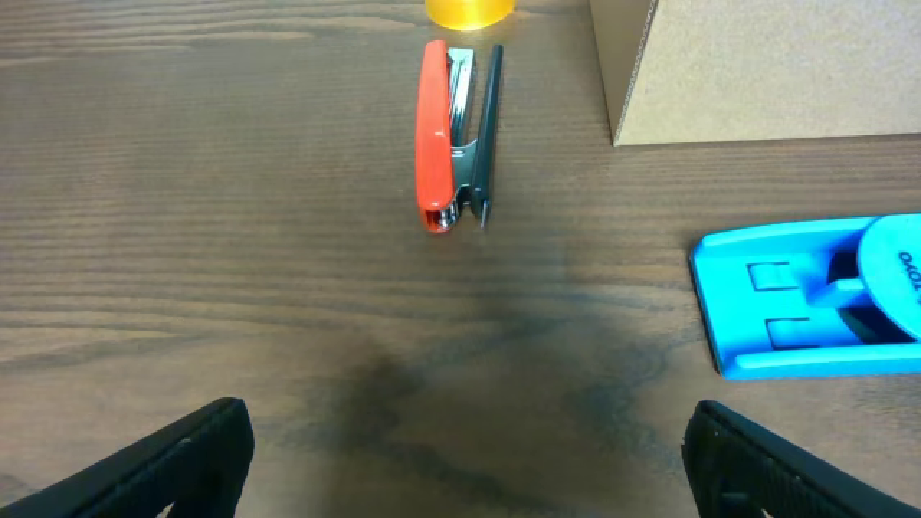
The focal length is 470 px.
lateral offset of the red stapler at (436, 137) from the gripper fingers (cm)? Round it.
Close to 1 centimetre left.
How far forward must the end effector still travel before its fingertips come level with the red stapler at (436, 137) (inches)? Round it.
Approximately 5 inches.
